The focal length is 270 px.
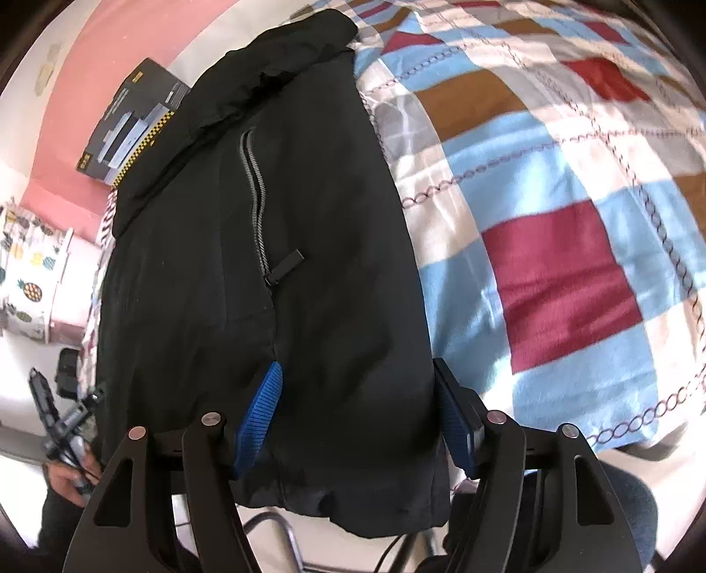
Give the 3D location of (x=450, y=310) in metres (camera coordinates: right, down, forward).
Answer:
(0.041, 0.006, 0.108)

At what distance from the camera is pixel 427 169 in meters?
0.14

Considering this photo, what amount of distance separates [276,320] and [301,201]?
6.4cm

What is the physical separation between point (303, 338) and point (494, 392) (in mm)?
81

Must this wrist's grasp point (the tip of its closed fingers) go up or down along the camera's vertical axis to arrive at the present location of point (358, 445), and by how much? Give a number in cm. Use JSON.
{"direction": "down", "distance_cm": 1.9}

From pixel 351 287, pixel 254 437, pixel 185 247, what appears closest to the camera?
pixel 254 437

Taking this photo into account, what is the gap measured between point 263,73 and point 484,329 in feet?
0.97

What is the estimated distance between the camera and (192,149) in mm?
263

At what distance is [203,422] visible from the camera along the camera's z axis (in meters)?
0.07

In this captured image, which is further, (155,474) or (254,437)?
(254,437)

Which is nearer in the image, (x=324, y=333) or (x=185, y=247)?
(x=324, y=333)

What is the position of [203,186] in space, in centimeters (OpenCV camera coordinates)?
(-11.9, -8.9, 18.3)

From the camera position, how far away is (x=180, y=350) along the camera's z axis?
146 millimetres

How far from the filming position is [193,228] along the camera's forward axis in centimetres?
17.4

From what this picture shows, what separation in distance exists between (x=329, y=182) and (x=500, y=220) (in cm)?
8.7

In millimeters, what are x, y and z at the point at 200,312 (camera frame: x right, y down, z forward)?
(-94, 10, 150)

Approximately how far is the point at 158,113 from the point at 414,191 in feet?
2.62

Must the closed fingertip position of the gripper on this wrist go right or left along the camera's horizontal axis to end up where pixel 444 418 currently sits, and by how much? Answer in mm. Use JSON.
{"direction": "right", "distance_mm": 32}

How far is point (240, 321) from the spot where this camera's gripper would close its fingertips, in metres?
0.06

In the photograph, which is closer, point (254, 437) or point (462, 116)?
point (254, 437)

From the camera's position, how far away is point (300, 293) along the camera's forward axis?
12.1cm

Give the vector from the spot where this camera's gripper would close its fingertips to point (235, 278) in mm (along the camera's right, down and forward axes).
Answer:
(-67, -46, 16)

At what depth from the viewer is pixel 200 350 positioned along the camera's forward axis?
0.14 metres

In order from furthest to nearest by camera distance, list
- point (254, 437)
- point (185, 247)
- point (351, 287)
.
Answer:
point (185, 247) > point (351, 287) > point (254, 437)

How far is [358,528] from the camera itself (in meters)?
0.08

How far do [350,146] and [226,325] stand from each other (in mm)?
121

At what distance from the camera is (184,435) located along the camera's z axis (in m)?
0.06
